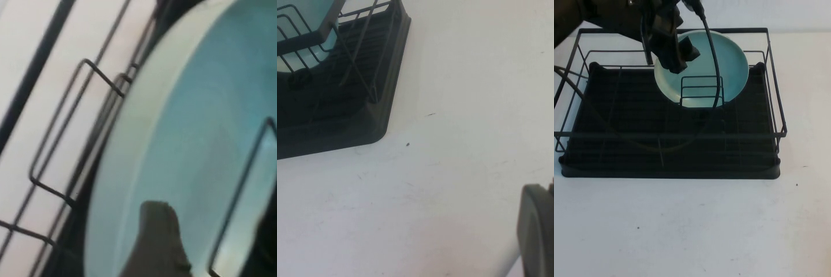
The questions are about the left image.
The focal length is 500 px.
### Please report the distance between the lens and the surface at (153, 18). [cm] Leave out the unit.
42.8

### Between the surface at (153, 18) and the surface at (51, 133), what's the distance? [cm] Leave out the unit.
13.2

### Determine the distance from the surface at (28, 18) to the surface at (111, 20). [cm] Leave out the unit.
9.0

### How far is the surface at (51, 133) from me, looking through this camera? [cm] Leave out the unit.
43.8

### Between the surface at (28, 18) and the surface at (256, 275), which is at greater depth?
surface at (28, 18)

